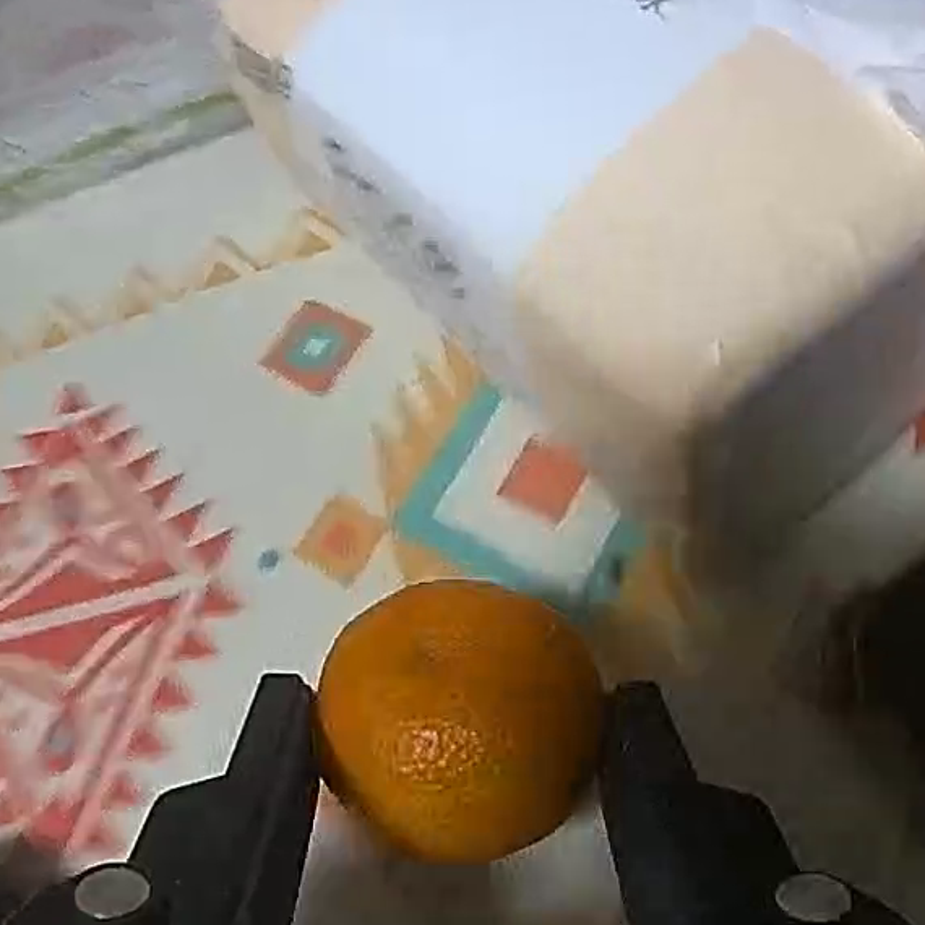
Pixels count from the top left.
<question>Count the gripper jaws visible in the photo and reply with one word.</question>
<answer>Two</answer>
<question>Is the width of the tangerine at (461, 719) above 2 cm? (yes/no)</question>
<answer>yes</answer>
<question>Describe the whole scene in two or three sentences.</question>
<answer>A black two-jawed gripper holds a round orange citrus fruit at the bottom of the view. Beneath it is a pale surface decorated with red, orange and teal geometric patterns. A large, blurry white and beige block-like object fills the upper right.</answer>
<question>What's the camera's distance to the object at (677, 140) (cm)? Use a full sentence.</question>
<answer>The object at (677, 140) is at a depth of 11.7 cm.</answer>
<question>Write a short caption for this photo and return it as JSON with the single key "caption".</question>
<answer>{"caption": "A black gripper holding an orange citrus fruit above a colorful geometric-patterned surface"}</answer>
